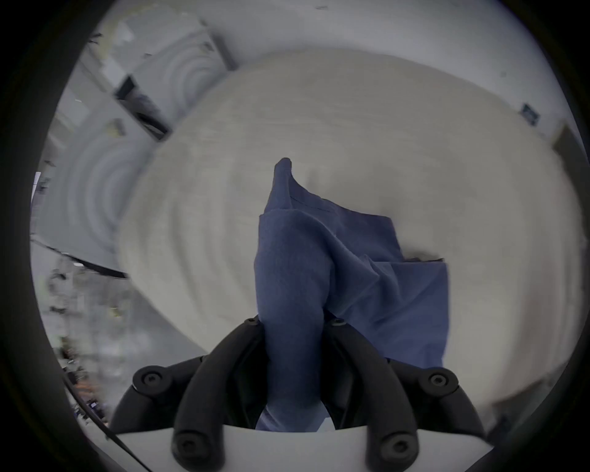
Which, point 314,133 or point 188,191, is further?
point 188,191

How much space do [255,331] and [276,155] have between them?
0.927 ft

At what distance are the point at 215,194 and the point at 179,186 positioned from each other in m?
0.143

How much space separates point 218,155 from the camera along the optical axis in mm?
335

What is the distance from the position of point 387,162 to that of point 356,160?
0.163 feet

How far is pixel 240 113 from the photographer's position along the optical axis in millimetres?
380

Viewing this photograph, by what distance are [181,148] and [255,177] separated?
35.1cm

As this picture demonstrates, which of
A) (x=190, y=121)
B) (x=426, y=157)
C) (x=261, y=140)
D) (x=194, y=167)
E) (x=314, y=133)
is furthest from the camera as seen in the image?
(x=190, y=121)

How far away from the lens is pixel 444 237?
175 millimetres

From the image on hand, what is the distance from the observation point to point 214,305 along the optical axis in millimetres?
233

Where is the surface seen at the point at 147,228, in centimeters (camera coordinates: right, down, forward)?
(-37.9, -2.0, 34.0)

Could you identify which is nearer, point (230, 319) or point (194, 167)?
point (230, 319)

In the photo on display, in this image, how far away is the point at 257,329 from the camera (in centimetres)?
8.2

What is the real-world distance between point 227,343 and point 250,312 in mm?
159

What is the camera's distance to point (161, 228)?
31.9 cm

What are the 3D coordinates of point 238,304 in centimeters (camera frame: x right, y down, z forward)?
(-7.9, 9.5, 22.3)

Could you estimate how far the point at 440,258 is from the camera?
0.556ft

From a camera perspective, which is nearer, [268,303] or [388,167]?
[268,303]

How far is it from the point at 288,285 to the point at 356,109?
37.1 cm

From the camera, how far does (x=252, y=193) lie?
273mm

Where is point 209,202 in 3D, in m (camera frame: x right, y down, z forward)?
(-0.159, -0.063, 0.294)

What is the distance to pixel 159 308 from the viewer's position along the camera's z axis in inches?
10.64

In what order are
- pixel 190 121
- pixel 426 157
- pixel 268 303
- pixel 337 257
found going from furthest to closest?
pixel 190 121
pixel 426 157
pixel 337 257
pixel 268 303
